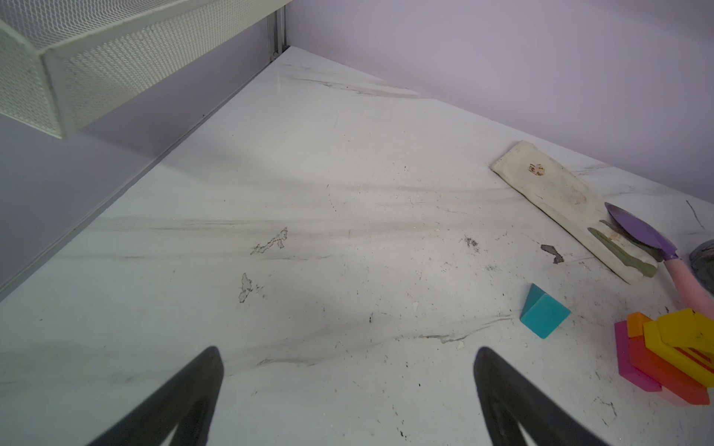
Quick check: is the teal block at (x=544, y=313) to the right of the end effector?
Yes.

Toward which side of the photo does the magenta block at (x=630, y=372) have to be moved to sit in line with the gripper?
Left.

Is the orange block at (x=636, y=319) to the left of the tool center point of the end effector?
No.

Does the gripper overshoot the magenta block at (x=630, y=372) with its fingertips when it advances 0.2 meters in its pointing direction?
Yes.

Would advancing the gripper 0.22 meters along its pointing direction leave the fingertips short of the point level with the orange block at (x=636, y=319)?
No.

